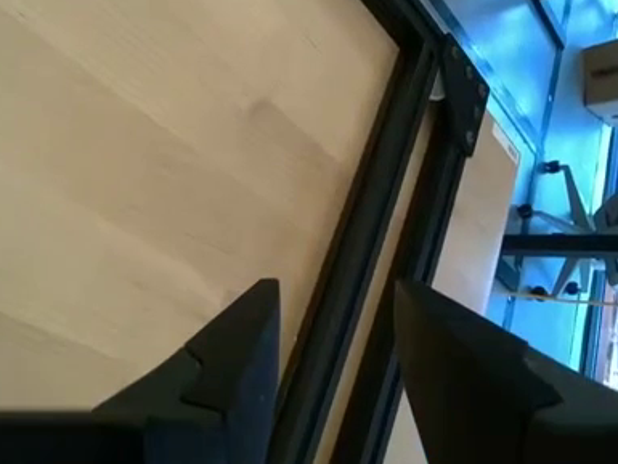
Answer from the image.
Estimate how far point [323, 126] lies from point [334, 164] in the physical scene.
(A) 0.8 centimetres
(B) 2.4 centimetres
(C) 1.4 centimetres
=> B
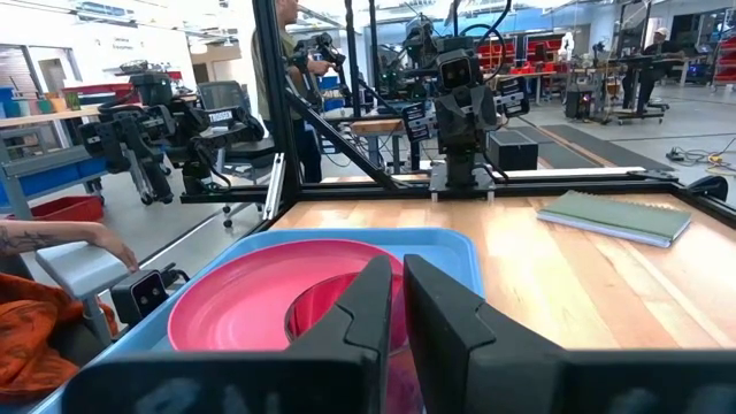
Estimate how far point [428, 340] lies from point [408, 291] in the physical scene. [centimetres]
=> 1.5 centimetres
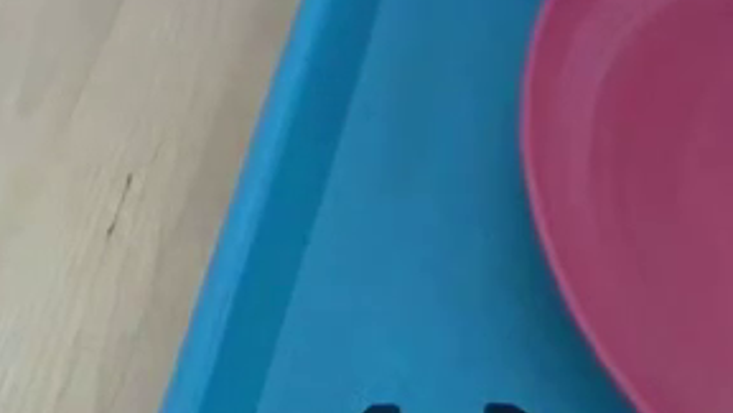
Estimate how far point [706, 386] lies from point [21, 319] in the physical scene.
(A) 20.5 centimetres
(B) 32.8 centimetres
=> A
